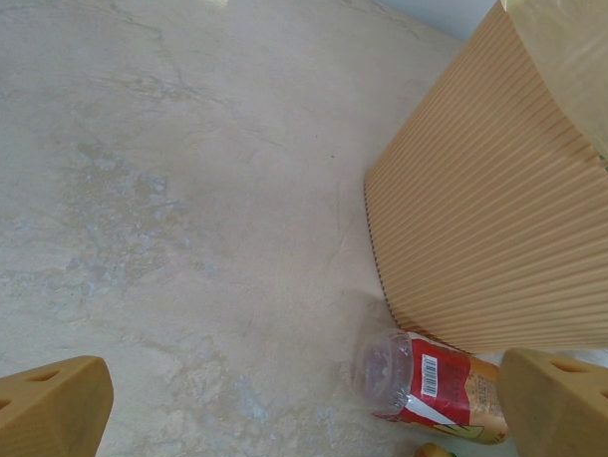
How far is the spot at pixel <598, 29> from me, looking through this camera? (in inches) Close to 5.5 in.
Judging from the image, how far is the spot at pixel <598, 29> from the spot at pixel <423, 52>? (in inches) About 15.0 in.
Is it the spot at pixel <413, 368> or the spot at pixel <366, 95> that's closer to the camera? Pretty sure it's the spot at pixel <413, 368>.
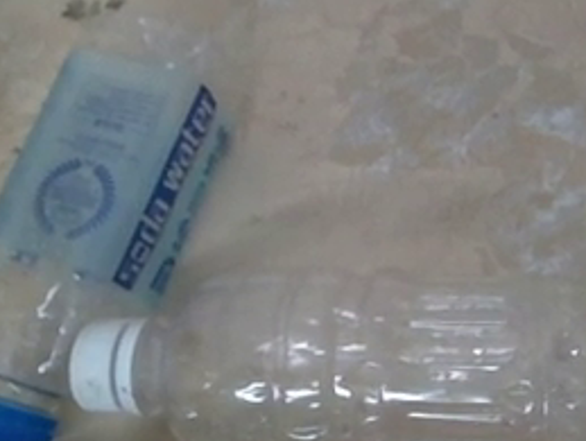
How far is the spot at pixel <222, 191> from me, looking through this camera? (in inches) Close to 14.1 in.
Judging from the image, how far is the spot at pixel <455, 292> from the spot at pixel <238, 125>? (in inches) About 5.5 in.
Is it the spot at pixel <238, 125> or the spot at pixel <462, 351> that's closer to the camera? Pretty sure it's the spot at pixel <462, 351>.
